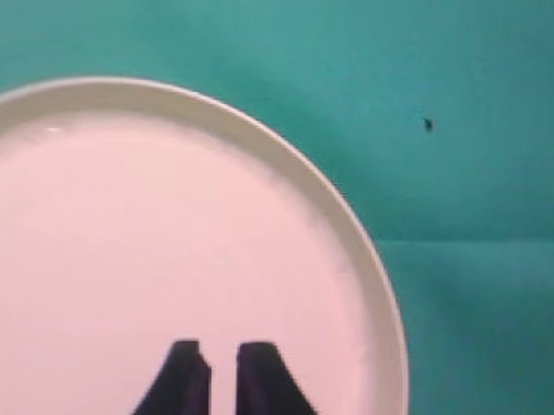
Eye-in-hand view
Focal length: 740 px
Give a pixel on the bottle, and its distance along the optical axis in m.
This image doesn't seem to have a bottle in it.

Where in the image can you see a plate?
(41, 293)

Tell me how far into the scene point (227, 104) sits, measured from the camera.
Depth: 0.246 m.

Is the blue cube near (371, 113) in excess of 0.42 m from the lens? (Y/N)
I can't find the blue cube in this picture.

